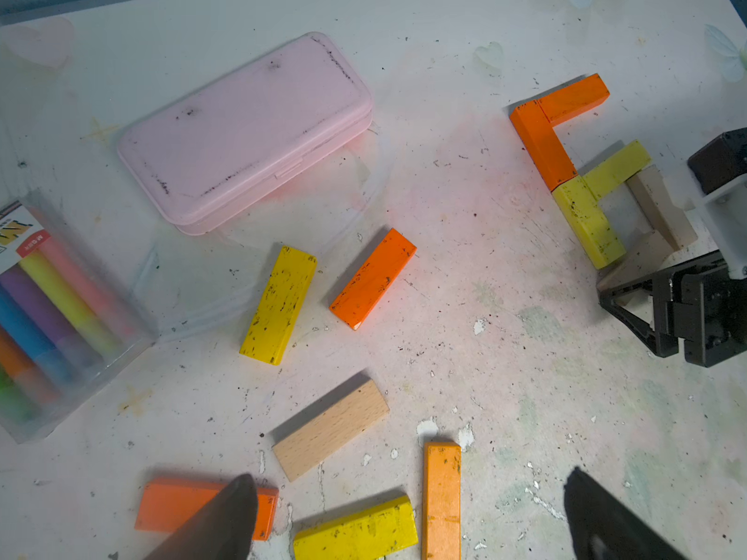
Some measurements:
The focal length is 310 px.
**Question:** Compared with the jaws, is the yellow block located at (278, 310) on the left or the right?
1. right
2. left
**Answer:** 2

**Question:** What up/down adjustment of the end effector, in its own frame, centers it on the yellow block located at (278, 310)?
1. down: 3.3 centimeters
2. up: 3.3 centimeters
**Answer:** 1

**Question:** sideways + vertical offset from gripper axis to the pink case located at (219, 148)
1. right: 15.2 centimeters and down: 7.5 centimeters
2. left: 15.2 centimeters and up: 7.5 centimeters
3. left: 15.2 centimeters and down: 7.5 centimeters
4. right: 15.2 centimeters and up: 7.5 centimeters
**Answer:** 2

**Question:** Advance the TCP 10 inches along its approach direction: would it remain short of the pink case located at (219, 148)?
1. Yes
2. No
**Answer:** 2

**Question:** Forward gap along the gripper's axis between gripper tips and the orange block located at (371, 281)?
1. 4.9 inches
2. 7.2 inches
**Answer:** 2

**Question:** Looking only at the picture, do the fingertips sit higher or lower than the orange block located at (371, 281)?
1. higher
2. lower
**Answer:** 2

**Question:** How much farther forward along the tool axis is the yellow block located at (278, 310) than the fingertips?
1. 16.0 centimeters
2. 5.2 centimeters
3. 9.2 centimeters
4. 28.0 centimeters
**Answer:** 1

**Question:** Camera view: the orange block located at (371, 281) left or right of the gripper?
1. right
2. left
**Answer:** 2

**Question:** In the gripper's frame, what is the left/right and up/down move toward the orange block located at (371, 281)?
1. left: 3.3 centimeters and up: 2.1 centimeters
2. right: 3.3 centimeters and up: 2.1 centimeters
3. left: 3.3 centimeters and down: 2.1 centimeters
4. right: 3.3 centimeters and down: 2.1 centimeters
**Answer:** 3

